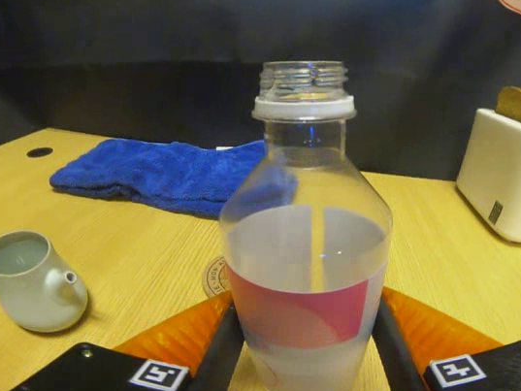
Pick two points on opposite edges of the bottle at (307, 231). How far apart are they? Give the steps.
Real span ≈ 5.4 cm
Opposite edges: (224, 245), (391, 218)
Span in the image = √((391 - 224)² + (245 - 218)²) = 169 px
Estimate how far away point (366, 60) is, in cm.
49.8
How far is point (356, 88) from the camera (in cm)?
51.8
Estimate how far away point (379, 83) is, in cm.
50.9
